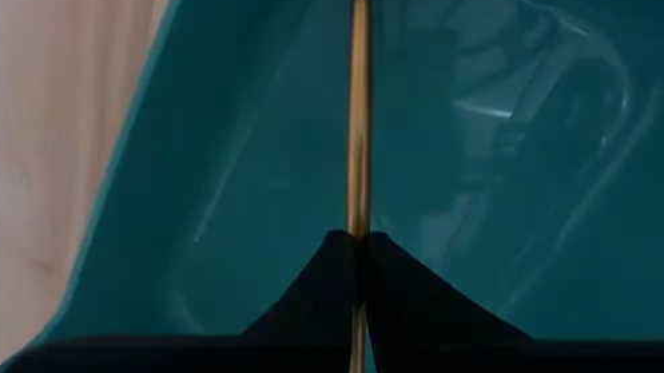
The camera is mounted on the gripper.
distance from camera to the point at x=118, y=185, in m? Answer: Depth: 0.116 m.
Using depth, how far is the point at x=356, y=189 from the thin tan-handled utensil at x=360, y=96, in m? Answer: Close to 0.025 m.
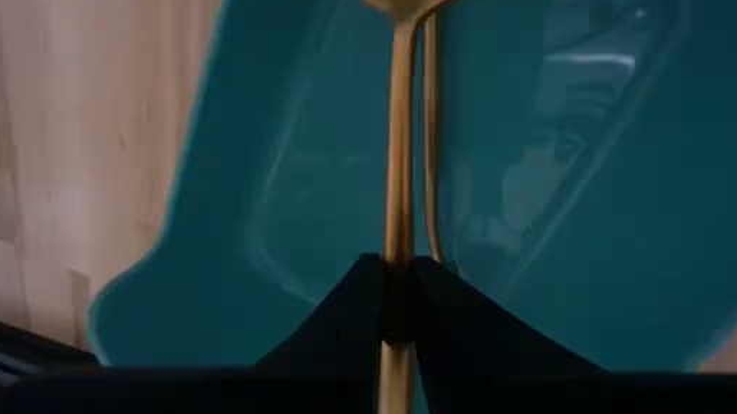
distance from camera to the point at x=298, y=345, in m? Answer: Depth: 0.064 m.
Using depth, how far is the point at x=266, y=199 from the point at x=719, y=296, in m? Answer: Close to 0.181 m.
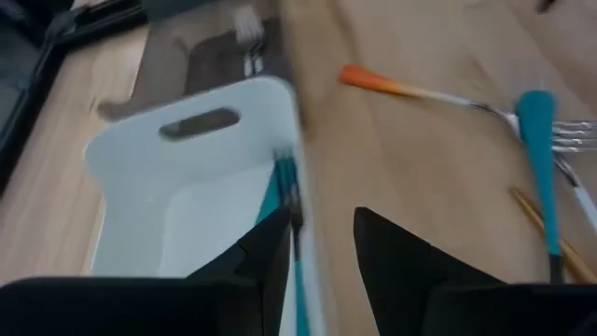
distance from camera to the point at x=566, y=116, in m? Answer: Depth: 0.197 m.
Using depth, how far is the point at x=25, y=163 from the point at x=566, y=116, in m? Answer: Close to 0.483 m.
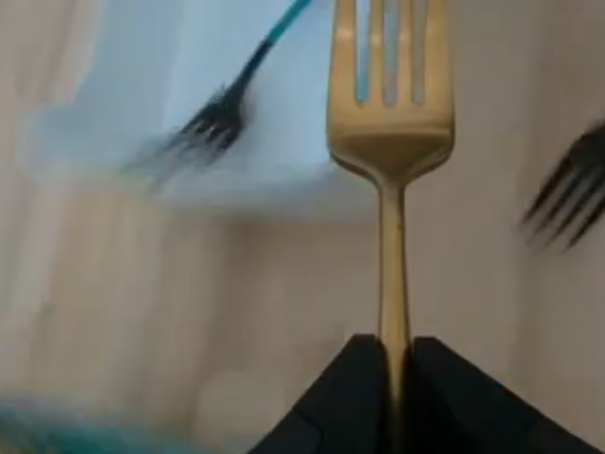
distance from camera to the point at x=201, y=293, in m? Answer: Depth: 0.287 m.
Using depth, how far is the gold fork at x=390, y=130 from the point at x=51, y=363, in m? Answer: Close to 0.247 m.
